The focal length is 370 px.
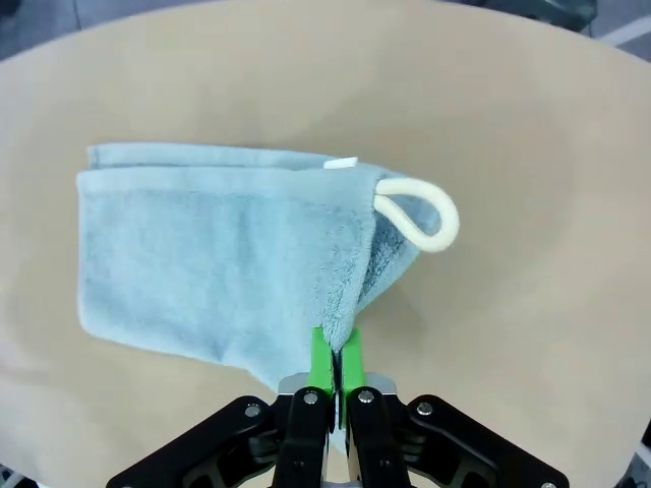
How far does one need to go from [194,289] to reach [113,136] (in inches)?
6.20

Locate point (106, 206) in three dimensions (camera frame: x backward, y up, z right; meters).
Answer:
(-0.291, 0.041, -0.199)

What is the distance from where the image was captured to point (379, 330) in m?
0.305

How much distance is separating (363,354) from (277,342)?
0.246ft

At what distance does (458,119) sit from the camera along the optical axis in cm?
27.2

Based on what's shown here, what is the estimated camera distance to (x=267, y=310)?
0.298m

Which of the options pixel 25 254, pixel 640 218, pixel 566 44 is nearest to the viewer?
pixel 566 44

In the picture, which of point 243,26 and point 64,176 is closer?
point 243,26

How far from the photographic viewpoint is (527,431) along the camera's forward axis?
12.82 inches

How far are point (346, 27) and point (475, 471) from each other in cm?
30.3

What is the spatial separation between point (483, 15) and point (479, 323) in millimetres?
274

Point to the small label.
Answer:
(341,164)

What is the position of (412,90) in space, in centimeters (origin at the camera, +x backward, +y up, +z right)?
(-27.0, 12.9, 6.8)

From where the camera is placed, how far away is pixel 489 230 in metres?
0.287

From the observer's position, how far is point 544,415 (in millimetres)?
322

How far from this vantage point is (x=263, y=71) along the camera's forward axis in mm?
270

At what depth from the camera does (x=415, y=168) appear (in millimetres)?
281

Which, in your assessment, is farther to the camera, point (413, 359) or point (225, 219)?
point (413, 359)
